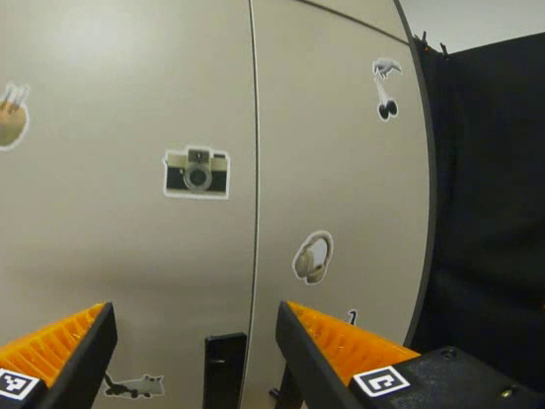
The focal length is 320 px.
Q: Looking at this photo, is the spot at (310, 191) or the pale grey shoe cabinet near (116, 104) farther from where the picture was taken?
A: The spot at (310, 191).
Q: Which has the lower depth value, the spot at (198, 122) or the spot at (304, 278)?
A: The spot at (198, 122).
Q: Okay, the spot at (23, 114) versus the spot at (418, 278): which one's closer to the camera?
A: The spot at (23, 114).
